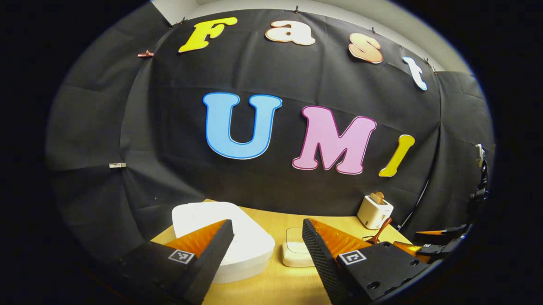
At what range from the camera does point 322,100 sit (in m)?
0.544

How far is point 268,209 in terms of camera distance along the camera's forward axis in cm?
75.2

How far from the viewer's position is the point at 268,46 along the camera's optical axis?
495 mm

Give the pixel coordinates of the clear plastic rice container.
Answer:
(298, 254)

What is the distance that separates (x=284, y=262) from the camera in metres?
0.359

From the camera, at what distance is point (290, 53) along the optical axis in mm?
499

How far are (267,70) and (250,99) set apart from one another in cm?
15.8

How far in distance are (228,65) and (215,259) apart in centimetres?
69.5

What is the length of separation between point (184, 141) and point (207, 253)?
690 mm

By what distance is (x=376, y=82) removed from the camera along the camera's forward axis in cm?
49.1

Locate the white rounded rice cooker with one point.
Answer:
(250, 240)

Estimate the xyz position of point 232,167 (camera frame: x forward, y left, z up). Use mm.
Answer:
(664, 176, -77)

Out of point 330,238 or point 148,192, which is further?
point 148,192

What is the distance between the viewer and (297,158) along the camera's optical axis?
630 millimetres

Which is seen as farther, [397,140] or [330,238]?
[397,140]

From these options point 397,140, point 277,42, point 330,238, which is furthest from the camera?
point 397,140

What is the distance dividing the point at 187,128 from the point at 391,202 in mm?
1246

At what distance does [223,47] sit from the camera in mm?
506

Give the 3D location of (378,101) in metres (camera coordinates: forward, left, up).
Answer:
(0.517, -0.479, 0.263)
